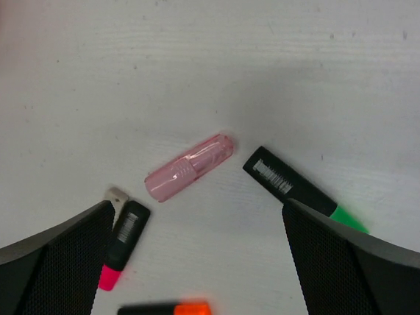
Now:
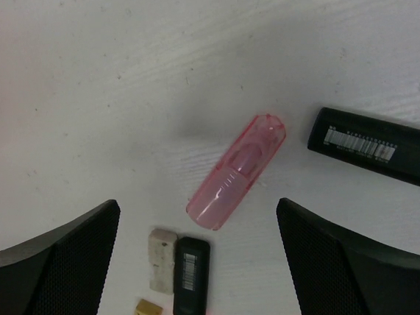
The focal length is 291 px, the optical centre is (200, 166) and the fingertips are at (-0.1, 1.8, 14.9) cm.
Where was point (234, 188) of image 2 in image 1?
[185, 177]
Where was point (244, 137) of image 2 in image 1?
[205, 145]
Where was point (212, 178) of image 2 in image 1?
[173, 165]
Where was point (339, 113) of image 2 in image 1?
[268, 153]
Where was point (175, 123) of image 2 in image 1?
[161, 116]
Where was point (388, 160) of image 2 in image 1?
[285, 193]
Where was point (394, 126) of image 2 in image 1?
[296, 174]
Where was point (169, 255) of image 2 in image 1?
[117, 210]
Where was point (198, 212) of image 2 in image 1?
[154, 185]
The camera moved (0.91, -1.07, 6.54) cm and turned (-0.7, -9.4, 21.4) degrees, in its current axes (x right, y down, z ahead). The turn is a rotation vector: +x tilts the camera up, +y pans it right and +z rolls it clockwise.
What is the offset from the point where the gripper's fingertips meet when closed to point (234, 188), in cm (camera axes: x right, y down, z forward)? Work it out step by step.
Match in image 1: (185, 177)
Lens distortion: small
With the camera's turn undone = (185, 177) rotated by (0.7, 9.4, -21.4) degrees = (236, 169)
Disparity in y = 169 - 188 = -19 px
Pixels from centre = 169 - 166 = 3 px
Depth = (focal length × move down - pixels from centre × move ahead) / disparity = (291 × (-1.07) - 3 × 6.54) / (-19) = (-311.37 - 19.62) / (-19) = -330.99 / (-19) = 17.4 cm
Right of the camera = (x - centre x) × depth / focal length = (234 - 200) × 17.4 / 291 = 2.0 cm
Down from the camera = (y - centre y) × depth / focal length = (188 - 166) × 17.4 / 291 = 1.3 cm
From the fingertips = (right, down, depth) - fingertips = (2.0, 1.3, 17.4) - (-0.1, 1.8, 14.9) = (2.1, -0.5, 2.5) cm
Between the fingers? no
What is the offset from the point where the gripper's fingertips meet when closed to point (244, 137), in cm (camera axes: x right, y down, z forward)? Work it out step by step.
Match in image 1: (205, 145)
Lens distortion: small
With the camera's turn undone = (205, 145) rotated by (0.7, 9.4, -21.4) degrees = (243, 132)
Disparity in y = 132 - 137 = -5 px, too small to triangulate
Depth by eye ≈ 16.2 cm
Right of the camera = (x - centre x) × depth / focal length = (244 - 200) × 16.2 / 291 = 2.4 cm
Down from the camera = (y - centre y) × depth / focal length = (137 - 166) × 16.2 / 291 = -1.6 cm
From the fingertips = (right, down, depth) - fingertips = (2.4, -1.6, 16.2) - (-0.1, 1.8, 14.9) = (2.5, -3.4, 1.3) cm
Between the fingers? no
